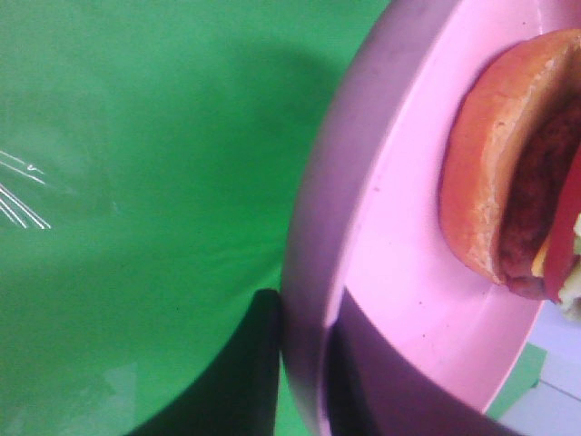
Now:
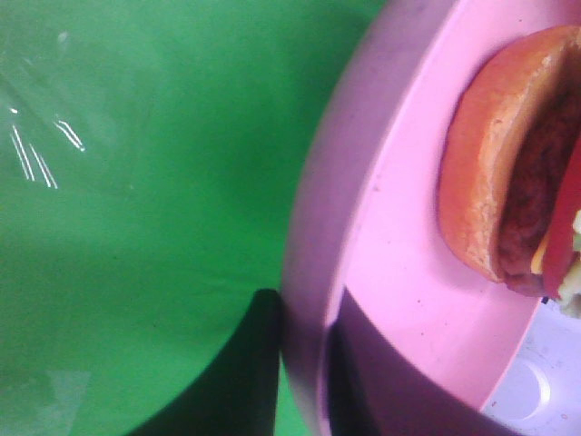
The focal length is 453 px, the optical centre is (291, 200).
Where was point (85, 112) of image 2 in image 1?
[49, 154]
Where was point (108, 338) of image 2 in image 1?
[141, 331]
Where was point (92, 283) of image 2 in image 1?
[110, 293]
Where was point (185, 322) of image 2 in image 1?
[203, 297]
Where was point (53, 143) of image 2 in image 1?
[31, 191]
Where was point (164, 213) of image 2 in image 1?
[152, 215]
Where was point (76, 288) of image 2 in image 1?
[98, 301]
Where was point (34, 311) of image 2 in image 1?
[70, 330]
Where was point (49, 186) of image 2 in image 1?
[43, 228]
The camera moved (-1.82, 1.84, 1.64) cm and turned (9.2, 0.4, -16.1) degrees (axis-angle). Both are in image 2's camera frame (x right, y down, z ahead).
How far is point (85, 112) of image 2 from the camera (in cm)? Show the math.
Same point in image 1: (49, 154)
Lens distortion: small
Corrected for the turn = (49, 154) rotated by (-9.2, -0.4, 16.1) degrees = (61, 161)
Parallax in y = 161 − 112 = 49 px
Pixels from centre = 161 − 200 = -39 px
Depth = (focal length × move down − pixels from centre × move ahead) ÷ parallax = (453 × 1.84 − (-39) × 1.64) ÷ 49 = (833.52 − (-63.96)) ÷ 49 = 897.48 ÷ 49 = 18.3 cm
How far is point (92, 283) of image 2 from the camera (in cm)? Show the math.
Same point in image 1: (110, 293)
Lens distortion: small
Corrected for the turn = (110, 293) rotated by (-9.2, -0.4, 16.1) degrees = (70, 314)
Parallax in y = 314 − 283 = 31 px
Pixels from centre = 314 − 200 = 114 px
Depth = (focal length × move down − pixels from centre × move ahead) ÷ parallax = (453 × 1.84 − 114 × 1.64) ÷ 31 = (833.52 − 186.96) ÷ 31 = 646.56 ÷ 31 = 20.9 cm
